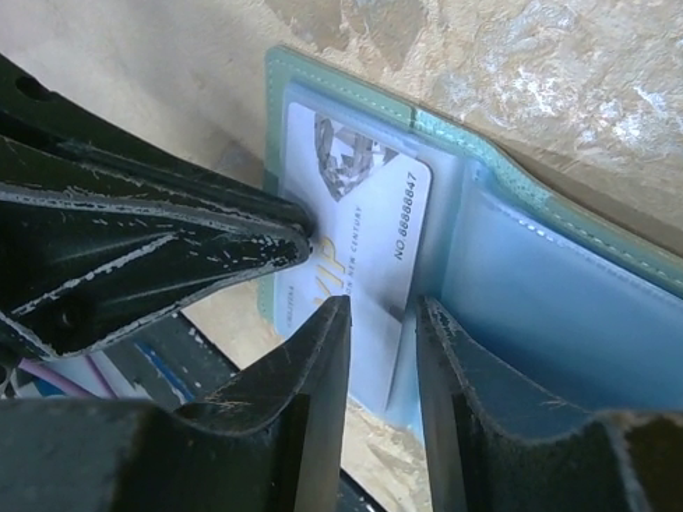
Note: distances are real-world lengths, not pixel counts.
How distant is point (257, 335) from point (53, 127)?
0.433ft

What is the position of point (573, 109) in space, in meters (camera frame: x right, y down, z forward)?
(0.045, -0.029, 0.103)

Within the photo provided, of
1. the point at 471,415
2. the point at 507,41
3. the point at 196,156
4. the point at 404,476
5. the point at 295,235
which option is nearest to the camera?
the point at 471,415

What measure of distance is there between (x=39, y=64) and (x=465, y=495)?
1.165 feet

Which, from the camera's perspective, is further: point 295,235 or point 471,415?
point 295,235

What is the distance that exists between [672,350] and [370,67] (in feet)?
0.31

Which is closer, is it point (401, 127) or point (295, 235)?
point (401, 127)

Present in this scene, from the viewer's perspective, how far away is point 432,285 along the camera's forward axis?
5.66 inches

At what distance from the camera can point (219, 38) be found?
184 millimetres

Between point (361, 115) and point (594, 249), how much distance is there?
0.224ft

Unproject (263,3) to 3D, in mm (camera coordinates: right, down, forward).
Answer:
(-23, -74, 161)

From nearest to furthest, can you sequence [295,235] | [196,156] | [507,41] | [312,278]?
1. [507,41]
2. [295,235]
3. [312,278]
4. [196,156]

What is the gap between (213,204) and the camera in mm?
150

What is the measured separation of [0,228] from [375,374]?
110 millimetres

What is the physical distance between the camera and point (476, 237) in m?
0.13

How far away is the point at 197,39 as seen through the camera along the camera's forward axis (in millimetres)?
194

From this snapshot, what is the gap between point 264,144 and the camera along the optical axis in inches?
7.35

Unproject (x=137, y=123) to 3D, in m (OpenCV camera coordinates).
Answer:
(-0.093, -0.061, 0.259)

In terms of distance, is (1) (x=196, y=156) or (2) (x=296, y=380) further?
(1) (x=196, y=156)

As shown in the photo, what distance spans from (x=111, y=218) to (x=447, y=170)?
8.7cm

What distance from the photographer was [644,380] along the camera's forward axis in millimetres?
107

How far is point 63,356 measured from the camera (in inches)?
6.53

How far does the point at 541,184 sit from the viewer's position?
11.4 cm
